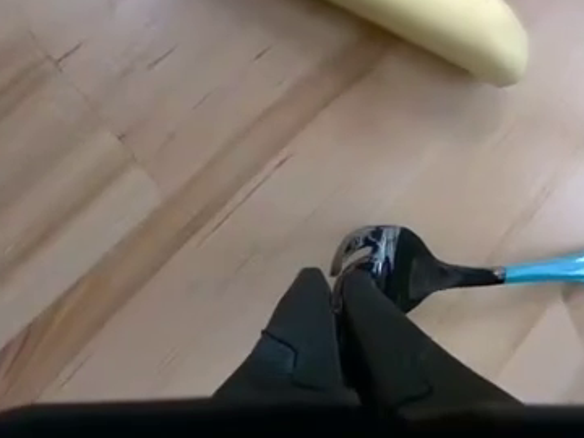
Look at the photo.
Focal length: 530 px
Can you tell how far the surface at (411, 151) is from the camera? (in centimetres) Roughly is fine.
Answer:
14 centimetres
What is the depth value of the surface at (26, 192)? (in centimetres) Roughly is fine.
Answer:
9 centimetres
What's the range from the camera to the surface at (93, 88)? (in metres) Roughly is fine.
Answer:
0.10 metres
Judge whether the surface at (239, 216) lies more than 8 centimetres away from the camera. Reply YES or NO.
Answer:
YES
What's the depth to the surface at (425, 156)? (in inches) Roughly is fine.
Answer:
6 inches
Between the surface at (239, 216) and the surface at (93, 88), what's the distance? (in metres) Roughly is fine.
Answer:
0.04 metres
